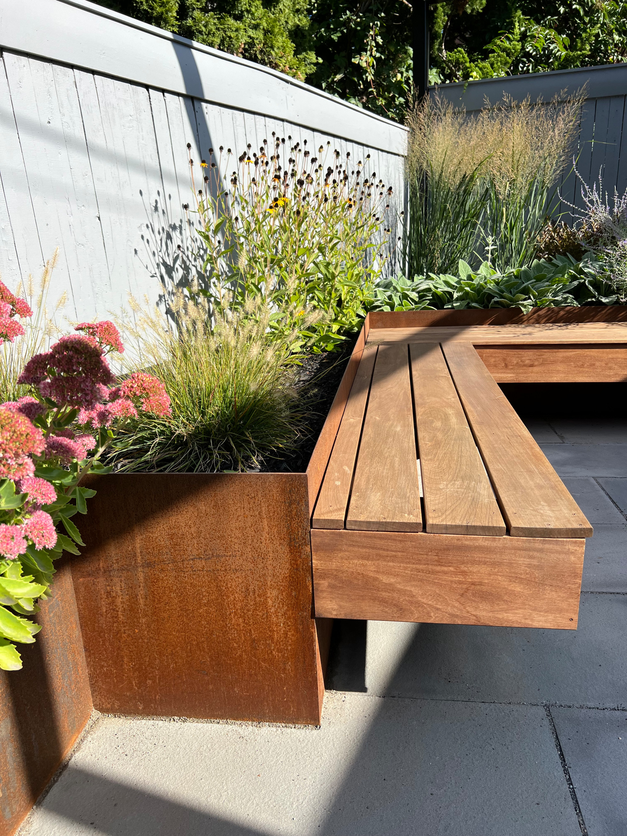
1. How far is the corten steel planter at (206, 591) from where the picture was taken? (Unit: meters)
Approximately 1.627 m
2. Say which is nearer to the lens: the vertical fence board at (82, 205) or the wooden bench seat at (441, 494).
The wooden bench seat
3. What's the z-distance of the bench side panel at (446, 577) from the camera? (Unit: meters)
Approximately 1.550 m
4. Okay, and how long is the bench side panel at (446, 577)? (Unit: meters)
Approximately 0.515 m
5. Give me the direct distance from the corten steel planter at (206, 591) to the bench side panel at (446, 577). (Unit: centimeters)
Approximately 48.4 cm
